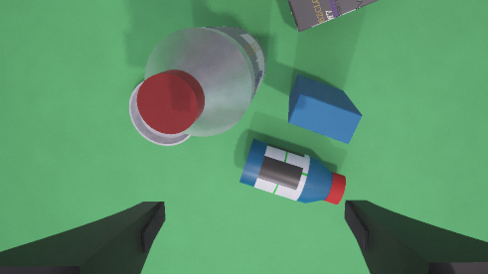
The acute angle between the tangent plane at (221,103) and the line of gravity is 33 deg.
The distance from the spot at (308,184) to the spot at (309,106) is 95 millimetres.
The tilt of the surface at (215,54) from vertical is 33 deg.
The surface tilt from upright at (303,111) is 90 deg.
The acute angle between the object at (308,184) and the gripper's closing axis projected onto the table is 17 deg.
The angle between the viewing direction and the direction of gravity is 22 deg.
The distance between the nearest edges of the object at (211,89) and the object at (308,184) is 40 millimetres.
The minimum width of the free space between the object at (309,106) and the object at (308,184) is 45 millimetres.
